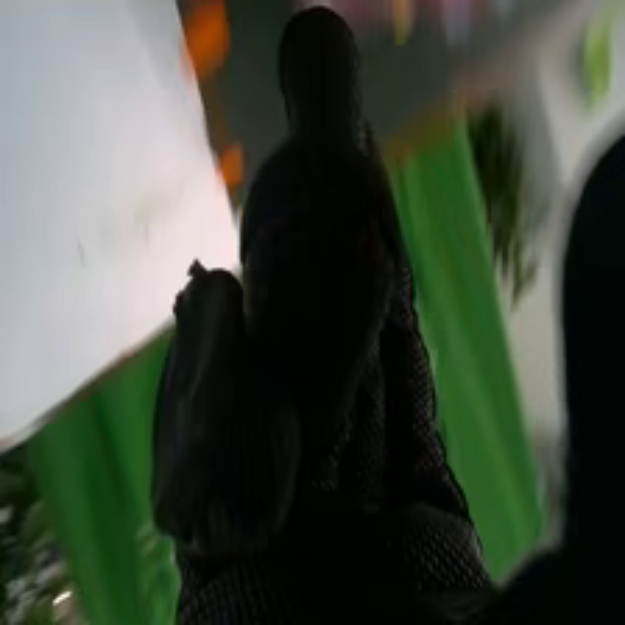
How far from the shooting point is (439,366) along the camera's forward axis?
137.8 cm

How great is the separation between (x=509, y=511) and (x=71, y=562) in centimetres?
177.2

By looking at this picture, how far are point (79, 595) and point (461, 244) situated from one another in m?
1.722

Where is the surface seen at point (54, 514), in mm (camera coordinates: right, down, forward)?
(-970, 428, 1160)

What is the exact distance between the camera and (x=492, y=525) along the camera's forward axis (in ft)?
4.492

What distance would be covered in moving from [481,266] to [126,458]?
155.4 centimetres

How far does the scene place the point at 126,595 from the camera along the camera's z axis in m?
1.206

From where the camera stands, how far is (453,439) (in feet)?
4.514

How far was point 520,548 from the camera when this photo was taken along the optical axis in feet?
4.493

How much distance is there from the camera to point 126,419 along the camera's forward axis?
1253 millimetres

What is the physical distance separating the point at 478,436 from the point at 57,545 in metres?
1.693

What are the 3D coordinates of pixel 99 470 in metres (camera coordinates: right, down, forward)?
(-0.846, 0.352, 1.221)

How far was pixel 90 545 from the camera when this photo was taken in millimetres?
1189

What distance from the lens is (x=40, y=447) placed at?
3.809 feet
